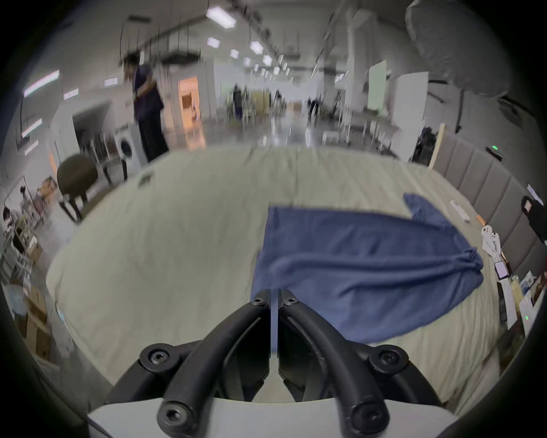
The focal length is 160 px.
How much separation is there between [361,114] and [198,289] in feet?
11.84

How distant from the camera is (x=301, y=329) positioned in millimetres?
65

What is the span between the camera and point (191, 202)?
447 millimetres

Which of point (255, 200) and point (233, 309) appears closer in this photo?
point (233, 309)

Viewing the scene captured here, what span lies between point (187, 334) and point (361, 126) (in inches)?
227.22

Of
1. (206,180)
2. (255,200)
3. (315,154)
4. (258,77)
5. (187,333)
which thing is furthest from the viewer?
(258,77)

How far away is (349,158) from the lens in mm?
730

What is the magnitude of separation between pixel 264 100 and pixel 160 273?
22.964 feet

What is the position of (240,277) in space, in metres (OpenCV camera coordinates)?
(-0.058, 0.101, 0.267)

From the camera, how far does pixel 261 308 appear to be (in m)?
0.08

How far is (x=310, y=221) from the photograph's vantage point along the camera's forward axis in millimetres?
373

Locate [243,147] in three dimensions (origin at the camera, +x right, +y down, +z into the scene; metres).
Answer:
(-0.176, -0.420, 0.874)

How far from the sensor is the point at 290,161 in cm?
66.8

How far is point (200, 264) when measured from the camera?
285 millimetres

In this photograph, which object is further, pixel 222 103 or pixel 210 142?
pixel 222 103

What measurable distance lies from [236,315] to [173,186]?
61.2 cm

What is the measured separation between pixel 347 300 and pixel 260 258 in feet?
0.56

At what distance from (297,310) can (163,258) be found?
13.03 inches

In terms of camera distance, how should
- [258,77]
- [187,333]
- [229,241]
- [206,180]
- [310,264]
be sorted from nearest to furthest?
[187,333] < [310,264] < [229,241] < [206,180] < [258,77]

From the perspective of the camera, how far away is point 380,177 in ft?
1.89

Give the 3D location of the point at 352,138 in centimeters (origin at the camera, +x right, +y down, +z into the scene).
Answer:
(188.6, -195.1, 329.8)

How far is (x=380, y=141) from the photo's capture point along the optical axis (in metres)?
3.06

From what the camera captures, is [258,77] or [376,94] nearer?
[376,94]
